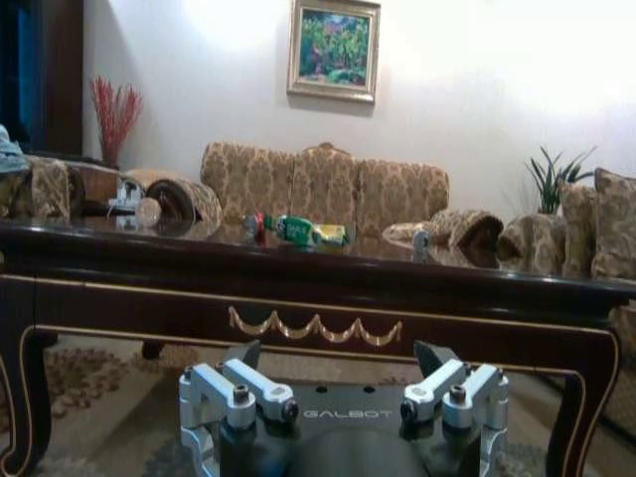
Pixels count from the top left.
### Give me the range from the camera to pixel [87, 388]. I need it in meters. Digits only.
1.243

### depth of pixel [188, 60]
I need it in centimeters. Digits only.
281.1

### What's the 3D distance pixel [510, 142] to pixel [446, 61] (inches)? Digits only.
31.9

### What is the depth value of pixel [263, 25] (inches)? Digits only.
111.3

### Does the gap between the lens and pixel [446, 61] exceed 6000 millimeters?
No.

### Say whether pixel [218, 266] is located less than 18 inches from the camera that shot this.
No.

